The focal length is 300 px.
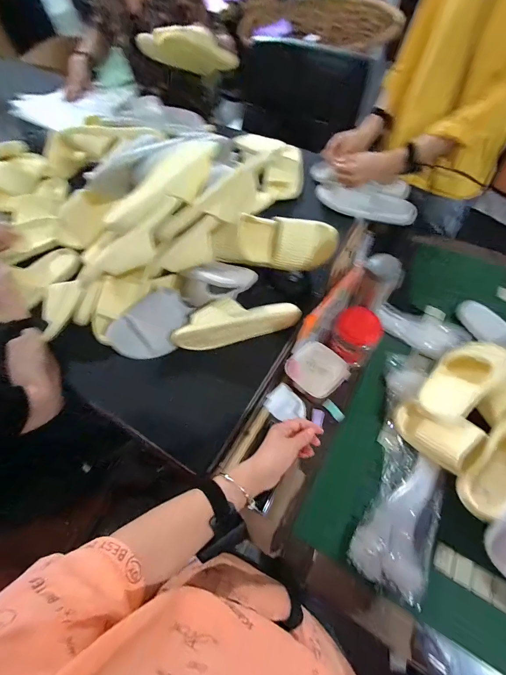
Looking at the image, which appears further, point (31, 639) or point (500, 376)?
point (500, 376)

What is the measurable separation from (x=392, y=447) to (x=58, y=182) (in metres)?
1.144

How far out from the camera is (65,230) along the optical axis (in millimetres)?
737

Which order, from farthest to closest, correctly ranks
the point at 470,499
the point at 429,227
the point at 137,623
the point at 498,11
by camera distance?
the point at 429,227 > the point at 498,11 > the point at 470,499 > the point at 137,623

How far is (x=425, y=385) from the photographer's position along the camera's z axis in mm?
628

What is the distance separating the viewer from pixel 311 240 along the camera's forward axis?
649mm

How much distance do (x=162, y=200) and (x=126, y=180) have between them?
0.553 feet

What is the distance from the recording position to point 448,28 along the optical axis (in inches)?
25.92

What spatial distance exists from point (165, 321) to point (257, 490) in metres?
0.378

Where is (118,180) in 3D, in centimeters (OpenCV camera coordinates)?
(-28.4, -33.0, 63.5)

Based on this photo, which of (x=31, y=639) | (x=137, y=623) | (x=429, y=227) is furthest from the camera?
(x=429, y=227)

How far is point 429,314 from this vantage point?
0.779 metres

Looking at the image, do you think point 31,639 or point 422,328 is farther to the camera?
point 422,328

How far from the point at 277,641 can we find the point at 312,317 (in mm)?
425

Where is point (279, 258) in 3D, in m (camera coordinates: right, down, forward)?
(0.059, -0.173, 0.662)

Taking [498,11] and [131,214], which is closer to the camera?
[131,214]

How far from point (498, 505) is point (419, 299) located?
638mm

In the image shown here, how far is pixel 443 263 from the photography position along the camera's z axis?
0.913 metres

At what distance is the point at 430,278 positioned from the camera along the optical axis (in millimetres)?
948

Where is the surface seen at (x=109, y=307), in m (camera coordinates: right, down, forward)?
(-0.307, -0.063, 0.646)

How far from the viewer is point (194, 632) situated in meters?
0.271

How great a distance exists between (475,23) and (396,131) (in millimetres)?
240

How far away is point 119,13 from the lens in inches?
42.67
